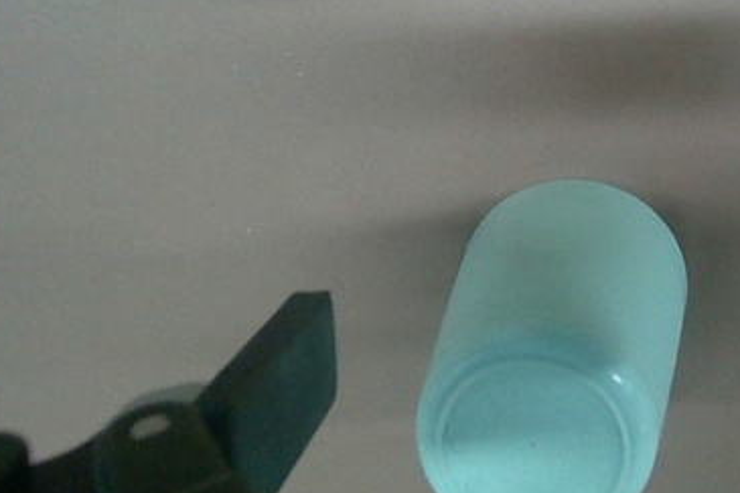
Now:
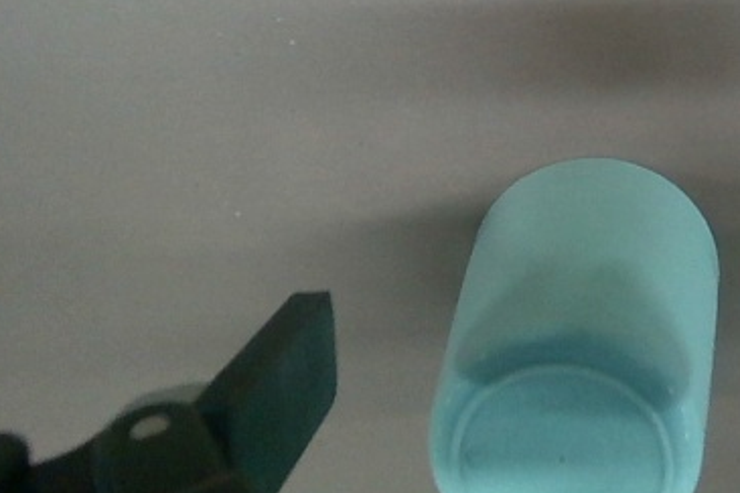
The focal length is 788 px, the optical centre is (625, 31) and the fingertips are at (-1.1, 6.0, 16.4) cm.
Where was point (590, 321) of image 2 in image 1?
[560, 323]
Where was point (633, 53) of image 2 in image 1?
[609, 84]
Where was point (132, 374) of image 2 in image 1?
[133, 372]
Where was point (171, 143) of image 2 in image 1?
[187, 162]
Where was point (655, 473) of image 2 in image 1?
[615, 459]
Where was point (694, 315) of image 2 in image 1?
[658, 320]
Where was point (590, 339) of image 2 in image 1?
[559, 339]
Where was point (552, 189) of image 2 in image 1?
[534, 209]
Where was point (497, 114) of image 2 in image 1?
[486, 138]
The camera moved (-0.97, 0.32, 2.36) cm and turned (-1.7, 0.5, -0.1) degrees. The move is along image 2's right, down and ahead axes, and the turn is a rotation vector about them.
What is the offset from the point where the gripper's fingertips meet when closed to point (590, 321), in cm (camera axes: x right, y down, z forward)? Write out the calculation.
Match in image 1: (560, 323)
Lens distortion: small
Corrected for the turn = (560, 323) rotated by (1.7, -0.5, 0.1) degrees = (553, 297)
Shift in x = 553 - 590 = -37 px
Pixels from centre = 553 - 625 = -72 px
Depth = (focal length × move right - pixels from centre × move ahead) / shift = (788 × (-0.97) - (-72) × 2.36) / (-37) = (-764.36 - (-169.92)) / (-37) = -594.44 / (-37) = 16.1 cm
Right of the camera = (x - centre x) × depth / focal length = (590 - 625) × 16.1 / 788 = -0.7 cm
Down from the camera = (y - centre y) × depth / focal length = (321 - 31) × 16.1 / 788 = 5.9 cm
Offset = (right, down, depth) - fingertips = (-0.7, 5.9, 16.1) - (-1.1, 6.0, 16.4) = (0.4, -0.1, -0.3) cm
Between the fingers? yes
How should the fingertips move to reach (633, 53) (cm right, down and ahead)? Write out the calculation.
Match in image 1: (609, 84)
Lens distortion: small
Corrected for the turn = (609, 84) rotated by (1.7, -0.5, 0.1) degrees = (602, 61)
Shift in x = 602 - 633 = -31 px
Pixels from centre = 602 - 625 = -23 px
Depth = (focal length × move right - pixels from centre × move ahead) / shift = (788 × (-0.97) - (-23) × 2.36) / (-31) = (-764.36 - (-54.28)) / (-31) = -710.08 / (-31) = 22.9 cm
Right of the camera = (x - centre x) × depth / focal length = (633 - 625) × 22.9 / 788 = 0.2 cm
Down from the camera = (y - centre y) × depth / focal length = (53 - 31) × 22.9 / 788 = 0.6 cm
Offset = (right, down, depth) - fingertips = (0.2, 0.6, 22.9) - (-1.1, 6.0, 16.4) = (1.3, -5.4, 6.5) cm
Between the fingers? no
